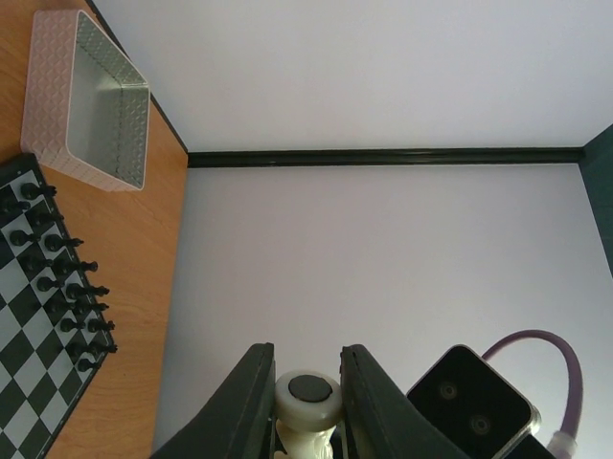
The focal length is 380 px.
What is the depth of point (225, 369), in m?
0.775
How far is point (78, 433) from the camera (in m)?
0.468
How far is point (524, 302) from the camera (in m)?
0.804
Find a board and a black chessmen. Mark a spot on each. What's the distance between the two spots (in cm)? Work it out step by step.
Board: at (43, 386), depth: about 39.0 cm
Black chessmen: at (54, 243), depth: about 40.0 cm
Gap in the image plane: about 15.1 cm
Depth gap = 40.0 - 39.0 = 1.0 cm
Straight-line distance = sqrt(gap in the image plane^2 + depth gap^2) = sqrt(15.1^2 + 1.0^2) = 15.1 cm
